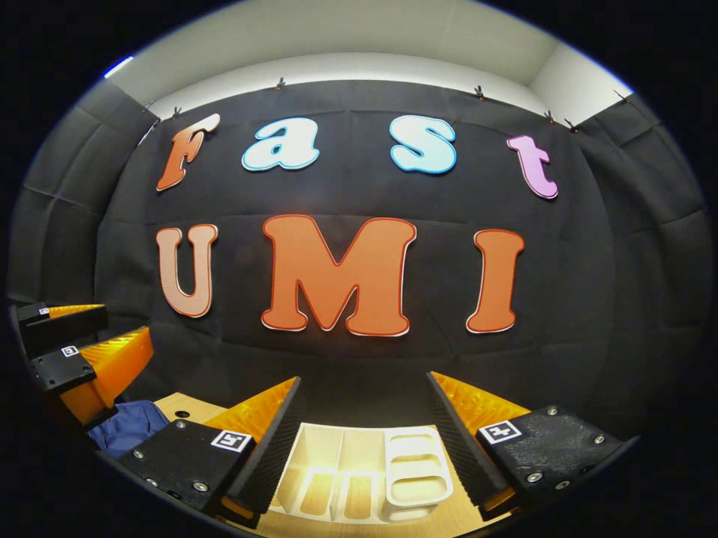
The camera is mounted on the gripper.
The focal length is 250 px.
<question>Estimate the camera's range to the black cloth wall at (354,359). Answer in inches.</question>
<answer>Estimated at 22.2 in.</answer>
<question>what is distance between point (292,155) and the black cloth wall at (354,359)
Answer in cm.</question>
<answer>Close to 66.0 cm.</answer>
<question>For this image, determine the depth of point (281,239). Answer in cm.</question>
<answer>Close to 56.2 cm.</answer>
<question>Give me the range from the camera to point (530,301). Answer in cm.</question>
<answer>Estimated at 55.9 cm.</answer>
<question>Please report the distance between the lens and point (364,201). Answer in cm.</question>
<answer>Roughly 58.0 cm.</answer>
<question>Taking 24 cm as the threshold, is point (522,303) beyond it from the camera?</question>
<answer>yes</answer>
